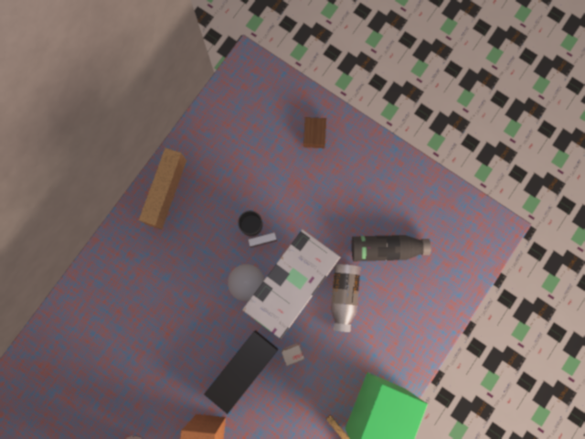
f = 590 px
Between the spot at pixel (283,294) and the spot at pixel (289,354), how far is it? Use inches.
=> 7.8
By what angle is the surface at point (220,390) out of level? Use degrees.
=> 0
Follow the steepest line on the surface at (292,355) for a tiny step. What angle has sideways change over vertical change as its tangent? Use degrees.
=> 90
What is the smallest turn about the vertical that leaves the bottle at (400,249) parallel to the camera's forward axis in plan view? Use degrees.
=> 88
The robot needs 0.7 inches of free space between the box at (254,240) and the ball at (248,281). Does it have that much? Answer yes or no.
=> yes
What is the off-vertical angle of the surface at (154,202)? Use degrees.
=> 90
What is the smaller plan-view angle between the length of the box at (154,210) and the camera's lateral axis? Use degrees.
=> 72
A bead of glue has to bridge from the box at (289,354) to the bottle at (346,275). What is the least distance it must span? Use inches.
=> 2.6
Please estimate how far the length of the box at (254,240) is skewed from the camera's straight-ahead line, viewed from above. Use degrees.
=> 75
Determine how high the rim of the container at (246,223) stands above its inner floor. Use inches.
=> 1.5
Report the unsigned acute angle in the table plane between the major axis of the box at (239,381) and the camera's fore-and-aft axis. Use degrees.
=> 38
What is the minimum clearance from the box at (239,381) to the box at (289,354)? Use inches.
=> 0.3
